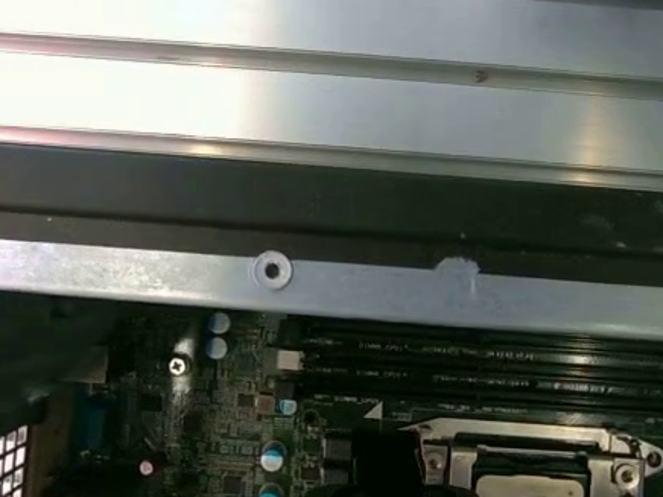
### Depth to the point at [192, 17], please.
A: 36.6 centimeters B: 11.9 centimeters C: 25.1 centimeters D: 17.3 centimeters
C: 25.1 centimeters

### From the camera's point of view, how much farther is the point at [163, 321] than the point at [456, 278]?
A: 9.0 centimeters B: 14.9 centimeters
B: 14.9 centimeters

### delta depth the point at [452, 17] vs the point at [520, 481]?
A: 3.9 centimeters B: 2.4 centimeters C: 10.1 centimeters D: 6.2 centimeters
A: 3.9 centimeters

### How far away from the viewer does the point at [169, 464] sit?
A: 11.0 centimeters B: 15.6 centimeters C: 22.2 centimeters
C: 22.2 centimeters

